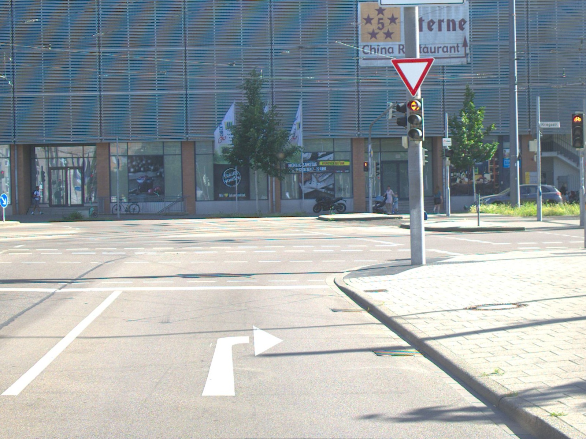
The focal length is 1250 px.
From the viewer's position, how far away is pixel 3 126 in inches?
3087

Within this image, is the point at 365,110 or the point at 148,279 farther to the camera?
the point at 365,110

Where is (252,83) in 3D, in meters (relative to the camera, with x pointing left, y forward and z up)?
(2.55, 78.28, 8.40)

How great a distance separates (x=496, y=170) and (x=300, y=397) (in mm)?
70768

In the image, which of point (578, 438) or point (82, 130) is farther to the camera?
point (82, 130)

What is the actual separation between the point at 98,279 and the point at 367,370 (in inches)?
453

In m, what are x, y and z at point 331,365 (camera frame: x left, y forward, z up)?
(-0.35, 11.45, -1.33)

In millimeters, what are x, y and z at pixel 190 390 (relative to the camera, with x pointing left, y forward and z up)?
(814, 10015, -1355)

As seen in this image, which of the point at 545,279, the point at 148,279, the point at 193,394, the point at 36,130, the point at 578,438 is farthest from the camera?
the point at 36,130

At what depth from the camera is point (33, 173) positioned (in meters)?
79.0

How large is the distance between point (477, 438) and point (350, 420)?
3.24 feet

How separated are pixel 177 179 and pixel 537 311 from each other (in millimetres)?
65238

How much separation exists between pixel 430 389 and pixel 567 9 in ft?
235

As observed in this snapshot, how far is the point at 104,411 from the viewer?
910 cm

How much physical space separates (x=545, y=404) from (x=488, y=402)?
68cm

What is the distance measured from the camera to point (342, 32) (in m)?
78.5

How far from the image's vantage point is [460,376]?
1077cm

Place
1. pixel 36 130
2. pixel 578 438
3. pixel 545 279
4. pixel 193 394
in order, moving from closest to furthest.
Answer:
pixel 578 438, pixel 193 394, pixel 545 279, pixel 36 130

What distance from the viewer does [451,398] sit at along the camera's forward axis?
977 centimetres

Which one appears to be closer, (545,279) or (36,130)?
(545,279)

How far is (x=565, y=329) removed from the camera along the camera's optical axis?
1298cm

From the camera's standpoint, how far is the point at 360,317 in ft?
51.3

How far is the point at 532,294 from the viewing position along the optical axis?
1689 centimetres
